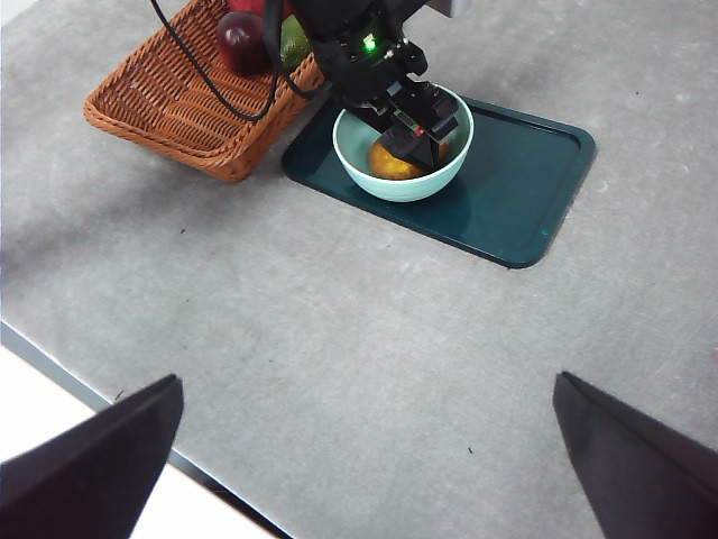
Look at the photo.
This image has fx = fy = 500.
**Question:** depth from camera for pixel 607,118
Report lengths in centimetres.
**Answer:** 48.7

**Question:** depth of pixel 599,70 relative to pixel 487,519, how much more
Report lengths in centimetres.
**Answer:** 19.4

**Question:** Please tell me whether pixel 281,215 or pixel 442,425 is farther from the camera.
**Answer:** pixel 281,215

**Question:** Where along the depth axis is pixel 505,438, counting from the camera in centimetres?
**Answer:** 35.1

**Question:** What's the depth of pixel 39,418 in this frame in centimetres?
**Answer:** 40.5

